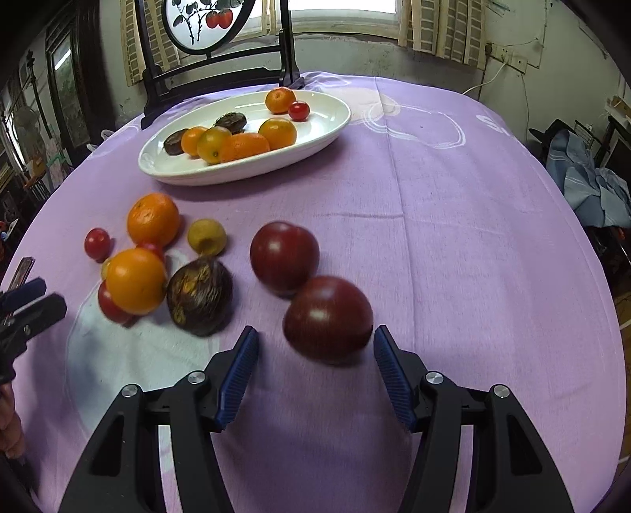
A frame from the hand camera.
Would you say the plate at (158, 162) or the plum at (327, 316) is farther from the camera?
a: the plate b: the plum
Answer: a
Find out if the tablecloth at (454, 221) is farther than 10 in from the camera
a: No b: Yes
Answer: a
I need the actual distance from the tablecloth at (454, 221) to the plate at (158, 162), not the on-screen one.
a: 12.4 in b: 24.4 in
Answer: a
